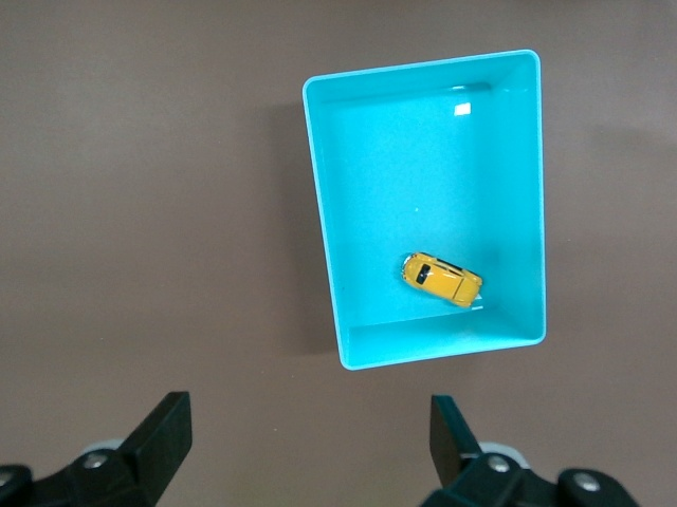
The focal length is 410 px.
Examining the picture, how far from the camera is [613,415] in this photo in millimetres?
608

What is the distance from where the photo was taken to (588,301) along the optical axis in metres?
0.571

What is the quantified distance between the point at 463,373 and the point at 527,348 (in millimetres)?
97

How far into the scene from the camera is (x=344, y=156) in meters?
0.519

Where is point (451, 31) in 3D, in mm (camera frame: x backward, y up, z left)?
(-494, 273, -134)

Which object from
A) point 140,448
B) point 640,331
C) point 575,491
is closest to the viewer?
point 575,491

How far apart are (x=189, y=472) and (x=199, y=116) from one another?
50.7 cm

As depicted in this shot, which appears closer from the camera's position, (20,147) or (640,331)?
(20,147)

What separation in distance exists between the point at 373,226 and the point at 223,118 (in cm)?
23.2

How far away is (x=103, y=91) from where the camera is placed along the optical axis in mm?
494

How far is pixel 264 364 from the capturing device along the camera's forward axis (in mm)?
571

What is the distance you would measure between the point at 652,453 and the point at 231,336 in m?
0.660

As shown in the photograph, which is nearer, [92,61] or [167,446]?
[167,446]

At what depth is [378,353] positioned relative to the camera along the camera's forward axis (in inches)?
19.20

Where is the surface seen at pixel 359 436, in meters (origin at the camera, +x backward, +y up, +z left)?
(-0.599, -0.267, -0.027)

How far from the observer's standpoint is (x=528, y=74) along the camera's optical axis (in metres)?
0.420

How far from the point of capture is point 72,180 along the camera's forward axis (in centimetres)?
51.3
